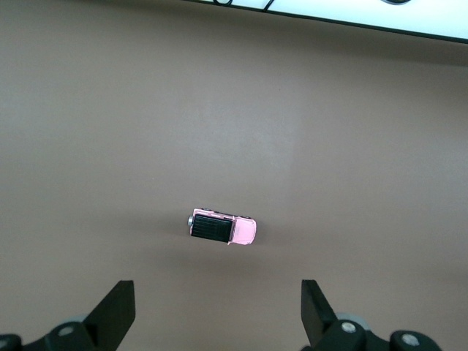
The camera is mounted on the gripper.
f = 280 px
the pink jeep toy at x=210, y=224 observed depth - 52.2 cm
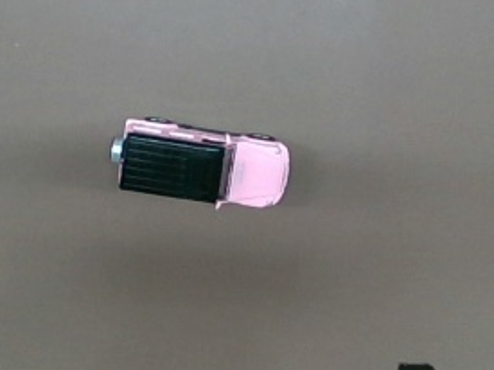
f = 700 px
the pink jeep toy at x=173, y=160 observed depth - 49.3 cm
